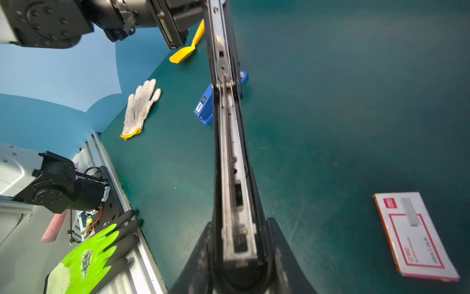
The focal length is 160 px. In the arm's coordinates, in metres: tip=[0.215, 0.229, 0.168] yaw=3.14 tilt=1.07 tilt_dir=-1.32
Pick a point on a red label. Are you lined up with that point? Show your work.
Red label: at (390, 203)
Where the gripper would land if lowered straight down: (284, 236)
Offset right in the image ≈ 0.122 m
Offset up in the image ≈ 0.027 m
Image right, in the arm's axes = (cos(yaw), sin(yaw)) = (cos(3.14), sin(3.14)) = (-1.000, 0.002)
Image up, in the arm's axes = (-sin(yaw), cos(yaw)) = (-0.002, -1.000)
Move = offset right × image right + offset up × image up = 0.122 × (-1.000, 0.002) + 0.027 × (-0.002, -1.000) = (-0.122, -0.027) m
New position = tip + move = (0.215, 0.229) + (-0.122, -0.027) = (0.093, 0.202) m
Distance to move = √((-0.122)² + (-0.027)²) = 0.125 m
Lined up (within 0.02 m)? 0.125 ≥ 0.02, so no
